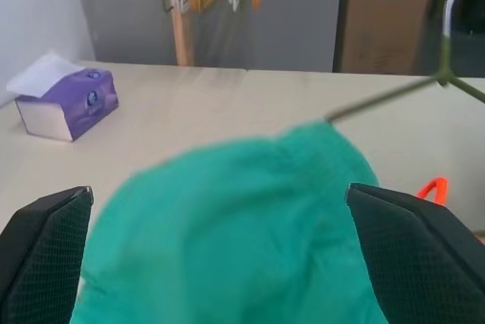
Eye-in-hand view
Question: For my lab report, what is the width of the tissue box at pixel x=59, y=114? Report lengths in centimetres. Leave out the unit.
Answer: 9.0

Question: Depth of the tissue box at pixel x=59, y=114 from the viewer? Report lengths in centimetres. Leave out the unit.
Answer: 54.0

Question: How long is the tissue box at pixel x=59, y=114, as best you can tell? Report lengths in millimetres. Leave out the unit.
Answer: 150

